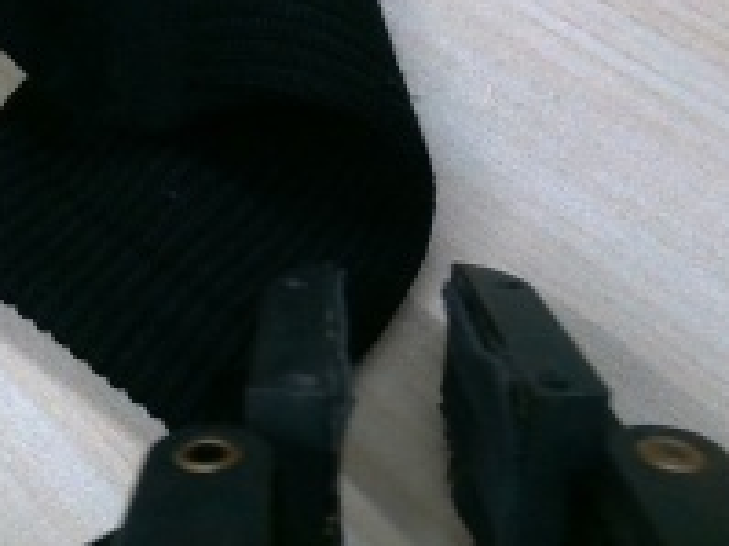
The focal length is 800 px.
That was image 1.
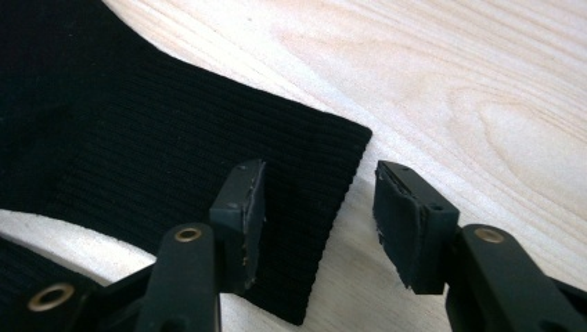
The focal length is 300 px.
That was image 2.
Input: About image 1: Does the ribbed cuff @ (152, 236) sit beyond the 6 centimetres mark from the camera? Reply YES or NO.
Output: YES
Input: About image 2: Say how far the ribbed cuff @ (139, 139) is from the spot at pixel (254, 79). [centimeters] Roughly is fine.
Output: 5 centimetres
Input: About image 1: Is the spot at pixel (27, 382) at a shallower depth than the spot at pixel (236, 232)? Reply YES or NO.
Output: NO
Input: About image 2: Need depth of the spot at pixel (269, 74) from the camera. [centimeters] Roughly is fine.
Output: 13 centimetres
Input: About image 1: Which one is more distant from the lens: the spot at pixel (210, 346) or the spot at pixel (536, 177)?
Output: the spot at pixel (536, 177)
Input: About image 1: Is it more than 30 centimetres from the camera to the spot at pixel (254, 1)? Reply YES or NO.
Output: NO
